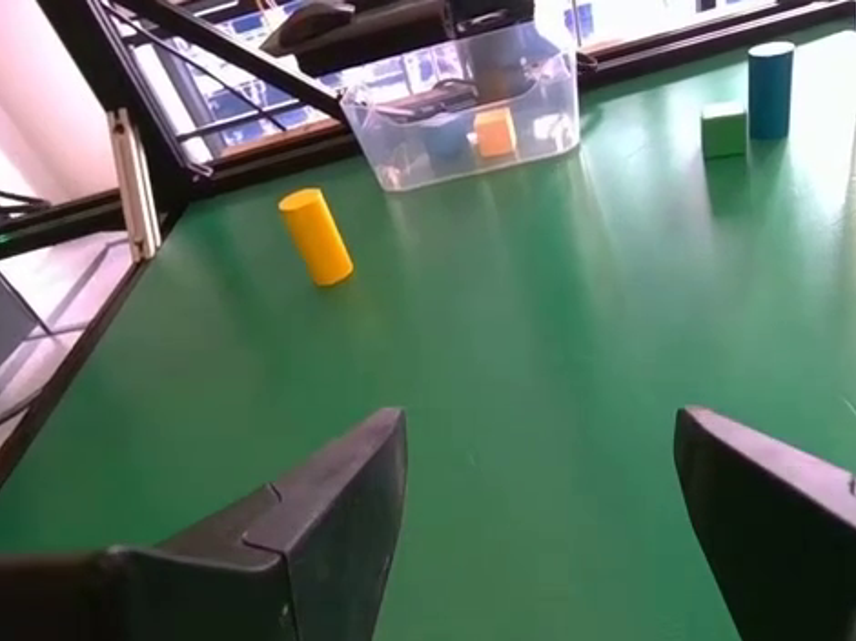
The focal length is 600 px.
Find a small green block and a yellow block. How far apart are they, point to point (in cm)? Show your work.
Small green block: at (725, 115), depth: about 43.2 cm
Yellow block: at (305, 210), depth: about 39.2 cm
Gap in the image plane: about 30.3 cm
Depth gap = 43.2 - 39.2 = 4.0 cm
Straight-line distance = sqrt(gap in the image plane^2 + depth gap^2) = sqrt(30.3^2 + 4.0^2) = 30.6 cm
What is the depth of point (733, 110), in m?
0.43
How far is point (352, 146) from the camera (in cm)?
63.7
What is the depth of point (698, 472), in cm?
9.6
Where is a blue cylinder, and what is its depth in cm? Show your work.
Pixel: (769, 57)
Edge pixels: (772, 42), (772, 139)
Size in pixels = 139 - 42 = 97 px
Real size: about 6.9 cm
Distance from the camera = focal length * real size / size in pixels = 600 * 6.9 / 97 = 42.7 cm
